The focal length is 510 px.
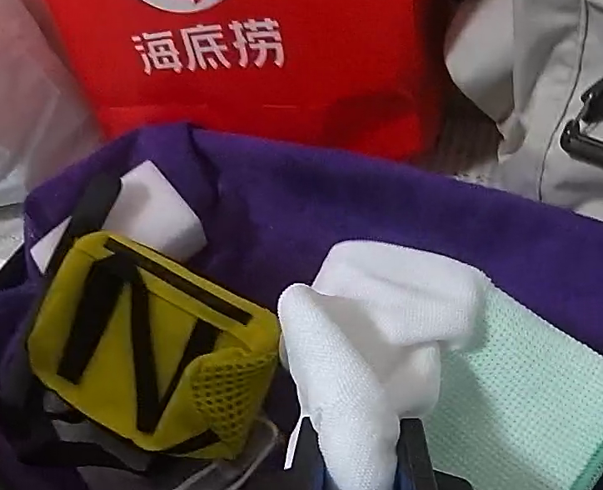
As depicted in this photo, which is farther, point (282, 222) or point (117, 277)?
point (282, 222)

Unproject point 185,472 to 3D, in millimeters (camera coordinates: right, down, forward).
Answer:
(-48, 88, 184)

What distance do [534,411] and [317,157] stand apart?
0.179 meters

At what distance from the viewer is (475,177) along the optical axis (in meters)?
0.293

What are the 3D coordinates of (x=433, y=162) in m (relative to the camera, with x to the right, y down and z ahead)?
(0.080, -0.052, 0.305)

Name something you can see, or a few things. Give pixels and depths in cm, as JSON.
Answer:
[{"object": "yellow pouch", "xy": [150, 345], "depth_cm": 19.6}, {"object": "purple bin", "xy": [557, 253], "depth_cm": 20.8}, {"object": "white glove", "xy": [374, 337], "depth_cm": 12.9}]

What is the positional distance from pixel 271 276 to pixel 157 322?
7.2cm

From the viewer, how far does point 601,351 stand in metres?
0.181

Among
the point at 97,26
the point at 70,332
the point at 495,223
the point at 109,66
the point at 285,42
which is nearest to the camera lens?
the point at 70,332

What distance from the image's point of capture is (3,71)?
11.72 inches

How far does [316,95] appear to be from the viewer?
0.264 m

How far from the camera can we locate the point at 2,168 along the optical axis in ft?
1.059

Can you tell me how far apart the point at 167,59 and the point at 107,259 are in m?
0.134

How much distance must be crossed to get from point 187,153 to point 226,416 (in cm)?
17.1

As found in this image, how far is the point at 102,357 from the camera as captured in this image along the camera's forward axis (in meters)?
0.199

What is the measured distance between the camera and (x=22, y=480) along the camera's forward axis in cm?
16.3

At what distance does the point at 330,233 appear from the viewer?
10.45 inches

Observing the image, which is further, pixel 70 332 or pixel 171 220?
pixel 171 220
